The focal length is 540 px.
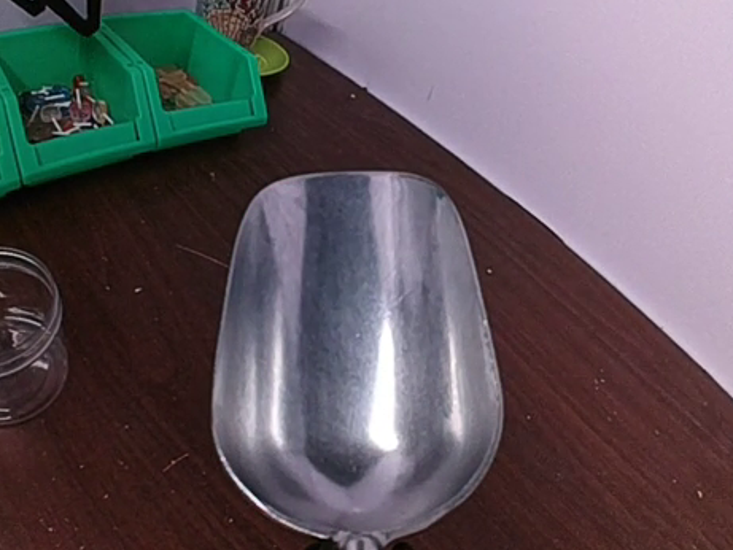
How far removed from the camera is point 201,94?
53.3 cm

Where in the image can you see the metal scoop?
(360, 344)

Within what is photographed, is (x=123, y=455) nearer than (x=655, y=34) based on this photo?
Yes

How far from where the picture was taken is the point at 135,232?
15.25 inches

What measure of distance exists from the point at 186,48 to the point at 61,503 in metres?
0.483

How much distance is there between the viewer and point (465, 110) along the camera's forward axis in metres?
0.631

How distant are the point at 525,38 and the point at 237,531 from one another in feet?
1.794

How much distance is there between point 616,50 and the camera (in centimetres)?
48.0

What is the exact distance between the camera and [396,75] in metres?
0.680

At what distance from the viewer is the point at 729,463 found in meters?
0.410

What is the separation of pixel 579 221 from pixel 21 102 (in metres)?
0.601

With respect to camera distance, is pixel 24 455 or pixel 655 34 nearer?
pixel 24 455

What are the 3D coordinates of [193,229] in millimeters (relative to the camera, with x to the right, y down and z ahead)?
(-136, -36, 409)

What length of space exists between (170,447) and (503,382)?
246 millimetres

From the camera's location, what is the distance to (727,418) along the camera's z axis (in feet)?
1.493

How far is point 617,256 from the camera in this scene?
0.554m

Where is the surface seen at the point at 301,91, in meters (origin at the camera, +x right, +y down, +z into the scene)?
(-0.079, -0.225, 0.632)
